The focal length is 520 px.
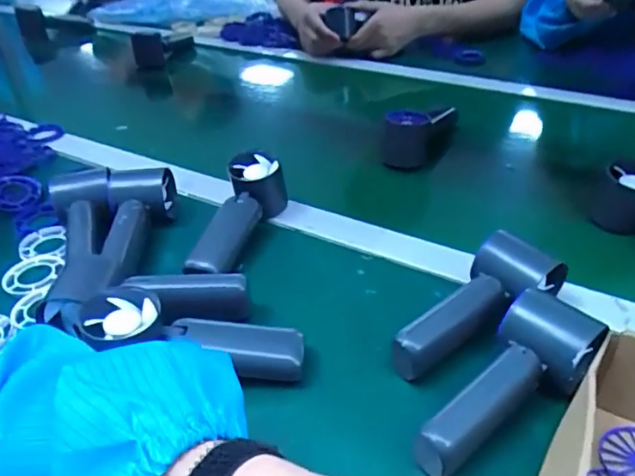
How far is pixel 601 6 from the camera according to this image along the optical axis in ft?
2.377

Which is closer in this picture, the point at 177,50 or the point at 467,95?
the point at 467,95

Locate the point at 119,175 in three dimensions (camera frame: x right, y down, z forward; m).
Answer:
(-0.199, -0.063, 0.531)

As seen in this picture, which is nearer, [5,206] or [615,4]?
[5,206]

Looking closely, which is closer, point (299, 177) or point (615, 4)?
point (615, 4)

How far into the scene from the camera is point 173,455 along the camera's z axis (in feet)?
0.665

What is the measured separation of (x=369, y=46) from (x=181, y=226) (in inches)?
22.88

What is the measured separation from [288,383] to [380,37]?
2.465ft

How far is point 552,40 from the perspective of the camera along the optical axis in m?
0.972

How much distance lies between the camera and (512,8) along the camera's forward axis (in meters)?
1.061

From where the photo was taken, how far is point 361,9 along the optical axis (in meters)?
0.960

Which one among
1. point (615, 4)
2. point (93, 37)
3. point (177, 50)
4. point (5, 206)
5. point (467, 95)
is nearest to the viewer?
point (5, 206)

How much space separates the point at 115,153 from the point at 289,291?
35.9 cm

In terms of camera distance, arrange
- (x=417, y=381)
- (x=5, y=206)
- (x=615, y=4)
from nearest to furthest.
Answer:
1. (x=417, y=381)
2. (x=5, y=206)
3. (x=615, y=4)

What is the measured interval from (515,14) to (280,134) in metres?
0.617

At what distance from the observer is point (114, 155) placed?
681 millimetres

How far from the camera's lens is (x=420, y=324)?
1.191 ft

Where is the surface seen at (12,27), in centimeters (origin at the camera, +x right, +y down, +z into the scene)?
(-68.2, -47.3, 118.7)

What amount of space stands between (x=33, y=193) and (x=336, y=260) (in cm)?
35.1

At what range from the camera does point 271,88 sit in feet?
3.827

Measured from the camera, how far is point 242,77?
1.112 m

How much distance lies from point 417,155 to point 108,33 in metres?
0.829

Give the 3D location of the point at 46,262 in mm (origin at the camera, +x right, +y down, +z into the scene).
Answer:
(-249, 23, 487)
